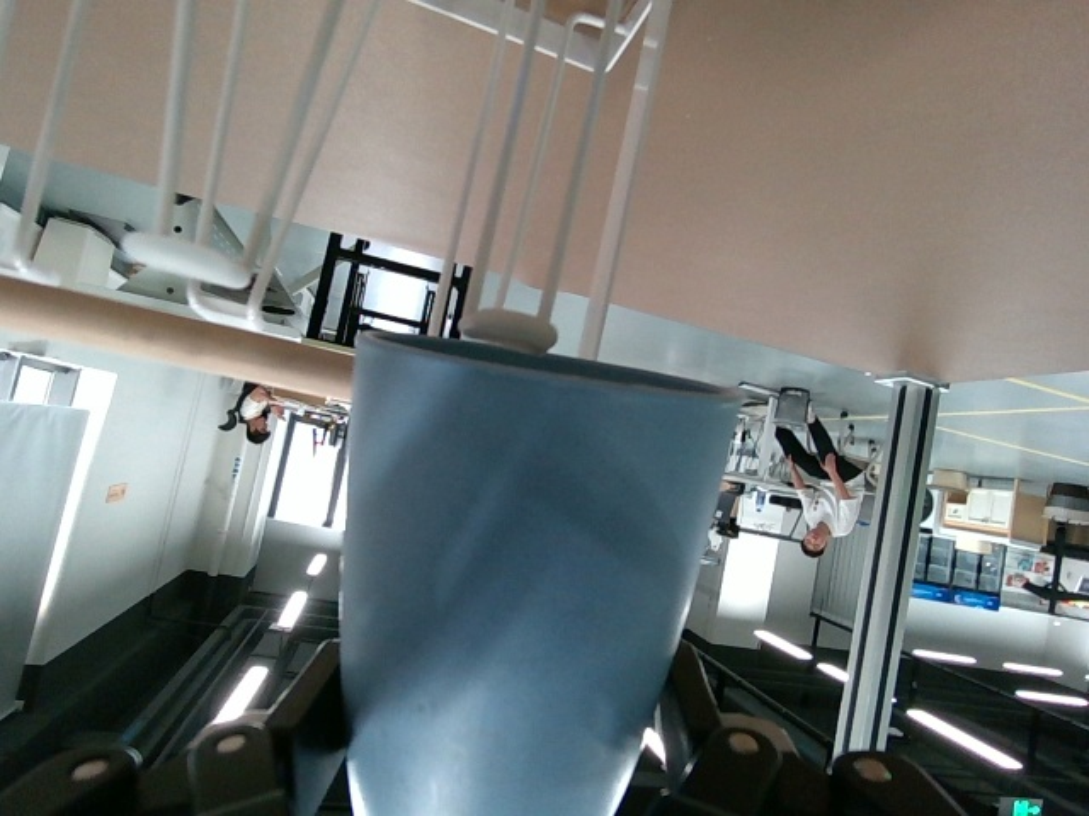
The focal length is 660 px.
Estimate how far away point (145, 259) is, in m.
0.12
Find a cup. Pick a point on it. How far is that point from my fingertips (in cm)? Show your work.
Where the fingertips would meet: pixel (508, 664), depth ≈ 16.4 cm
Cup: pixel (509, 561), depth ≈ 10.6 cm
Forward = object depth - fingertip depth = 10.6 - 16.4 = -5.8 cm
Right of the fingertips ≈ 0.4 cm
Down from the fingertips ≈ -3.9 cm
Distance = √(forward² + right² + down²) = √((-5.8)² + 0.4² + (-3.9)²) = 7.0 cm
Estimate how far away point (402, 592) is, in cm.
11.3
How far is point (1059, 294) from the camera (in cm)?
43.8
